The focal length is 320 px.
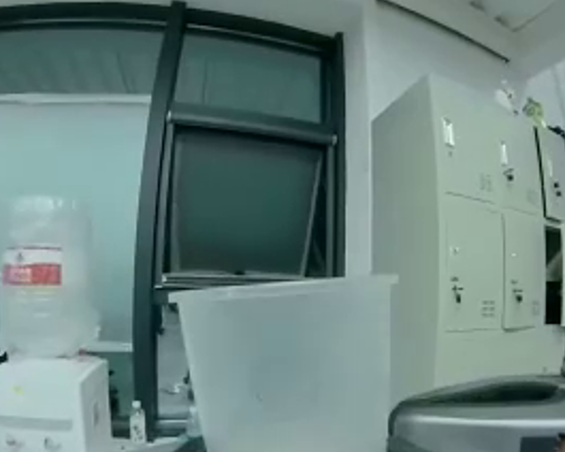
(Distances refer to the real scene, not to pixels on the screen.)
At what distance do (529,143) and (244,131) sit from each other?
130.9cm

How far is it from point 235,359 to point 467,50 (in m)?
2.45

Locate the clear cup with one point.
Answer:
(286, 404)

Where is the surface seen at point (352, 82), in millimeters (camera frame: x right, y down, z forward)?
(373, -791, 1703)

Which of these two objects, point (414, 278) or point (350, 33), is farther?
point (350, 33)

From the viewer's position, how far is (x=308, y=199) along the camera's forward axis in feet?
5.96

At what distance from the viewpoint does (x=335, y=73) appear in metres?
1.87

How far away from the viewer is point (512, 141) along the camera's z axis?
1140 millimetres

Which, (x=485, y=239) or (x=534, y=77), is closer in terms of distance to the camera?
(x=485, y=239)

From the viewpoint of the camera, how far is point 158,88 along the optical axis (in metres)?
1.51

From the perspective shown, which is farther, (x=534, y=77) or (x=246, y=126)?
(x=534, y=77)

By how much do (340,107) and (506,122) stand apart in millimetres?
879

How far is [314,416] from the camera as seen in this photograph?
0.238 ft

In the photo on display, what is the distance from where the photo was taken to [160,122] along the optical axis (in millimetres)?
1482

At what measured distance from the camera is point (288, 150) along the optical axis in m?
1.80

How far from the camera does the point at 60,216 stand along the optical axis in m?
0.79

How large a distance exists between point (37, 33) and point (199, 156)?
133.5 cm

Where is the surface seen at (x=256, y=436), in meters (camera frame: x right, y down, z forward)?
(-0.007, 0.056, 0.075)
